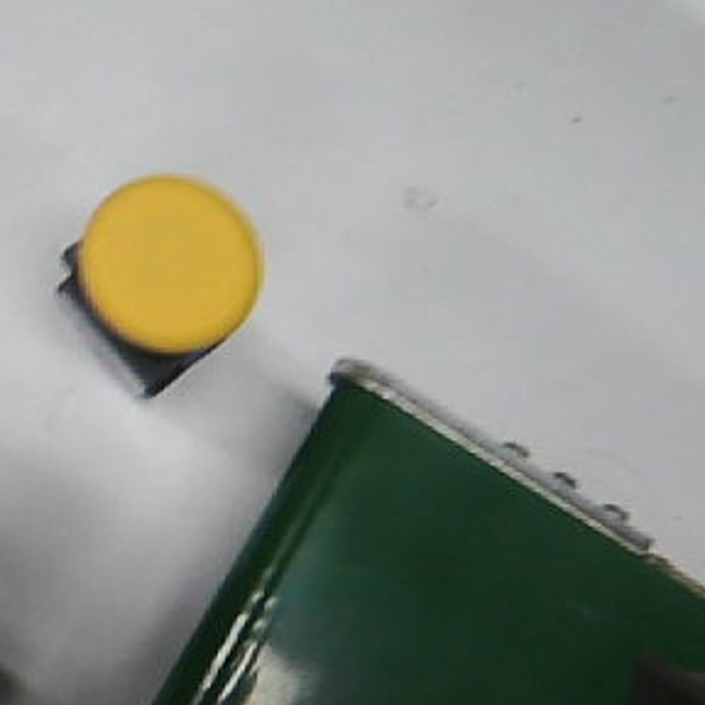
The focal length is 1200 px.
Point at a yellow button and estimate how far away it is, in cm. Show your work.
Position in the image: (170, 253)
Edges: (105, 200), (233, 328)
Span in the image = sqrt((233 - 105)^2 + (328 - 200)^2) = 181 px
Real span: about 3.7 cm
Distance = focal length * real span / span in the image = 1200 * 3.7 / 181 = 24.5 cm
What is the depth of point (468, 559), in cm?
26.7
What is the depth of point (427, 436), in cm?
26.6
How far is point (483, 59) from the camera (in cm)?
35.2
